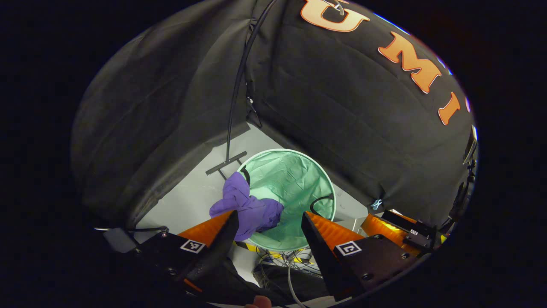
### the depth at point 372,205? Answer in inches.
~33.2 inches

### Along the optical axis, what's the offset from point 309,237 to point 324,164? Answer in inches.
~31.8 inches

### Depth check: which is nearer the camera, point 386,167 or point 366,182?
point 386,167

### What's the distance to point 249,72 from the camera position? Answer in inches.
~26.7 inches

